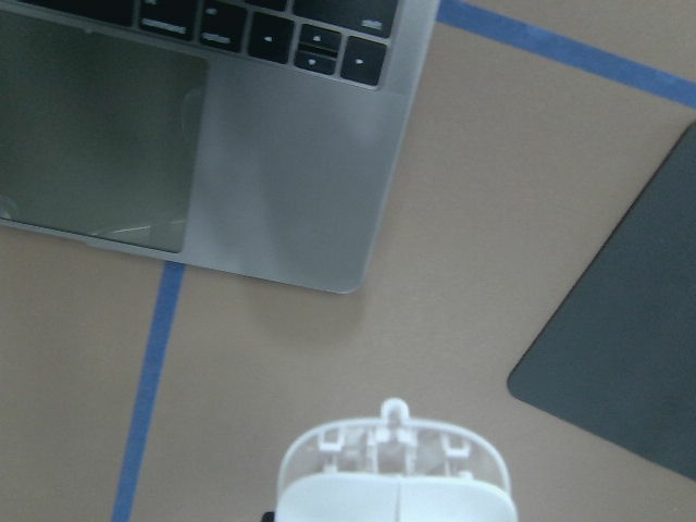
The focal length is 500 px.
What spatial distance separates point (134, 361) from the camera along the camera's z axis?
0.840 ft

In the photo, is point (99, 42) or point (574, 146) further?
point (574, 146)

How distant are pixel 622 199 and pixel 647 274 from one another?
43 mm

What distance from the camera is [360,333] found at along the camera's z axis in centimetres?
25.5

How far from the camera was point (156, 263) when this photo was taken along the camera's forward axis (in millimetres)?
239

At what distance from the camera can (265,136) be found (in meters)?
0.219

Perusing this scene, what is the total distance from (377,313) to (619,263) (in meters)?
0.120

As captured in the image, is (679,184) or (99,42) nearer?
(99,42)

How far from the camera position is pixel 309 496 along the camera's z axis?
11.8 cm

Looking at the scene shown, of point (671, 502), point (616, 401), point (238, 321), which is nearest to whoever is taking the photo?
point (238, 321)

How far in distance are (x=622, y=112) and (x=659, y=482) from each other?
218 millimetres

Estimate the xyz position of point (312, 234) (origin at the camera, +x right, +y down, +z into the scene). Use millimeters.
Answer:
(-16, -13, 234)

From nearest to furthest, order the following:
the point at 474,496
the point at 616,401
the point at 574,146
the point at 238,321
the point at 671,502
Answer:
the point at 474,496 < the point at 574,146 < the point at 238,321 < the point at 616,401 < the point at 671,502

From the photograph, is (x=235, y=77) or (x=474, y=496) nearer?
(x=474, y=496)

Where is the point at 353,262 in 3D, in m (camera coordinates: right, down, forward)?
(0.003, 0.000, 0.240)

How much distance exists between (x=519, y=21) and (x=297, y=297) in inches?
6.13

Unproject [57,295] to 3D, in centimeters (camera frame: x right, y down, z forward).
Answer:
(-14.0, 1.5, 24.2)

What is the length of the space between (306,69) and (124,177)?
0.093 metres

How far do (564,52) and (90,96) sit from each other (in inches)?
7.87

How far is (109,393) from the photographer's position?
26.2 cm

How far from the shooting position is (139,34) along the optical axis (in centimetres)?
20.3

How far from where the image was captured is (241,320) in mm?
250

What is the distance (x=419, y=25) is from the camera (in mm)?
206
